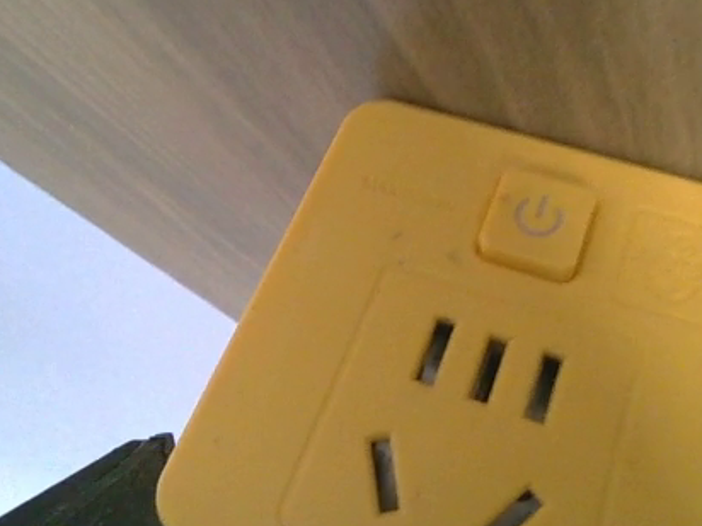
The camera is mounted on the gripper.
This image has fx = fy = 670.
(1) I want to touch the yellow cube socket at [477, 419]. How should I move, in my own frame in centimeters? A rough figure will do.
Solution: Right 0 cm / up 2 cm / back 1 cm
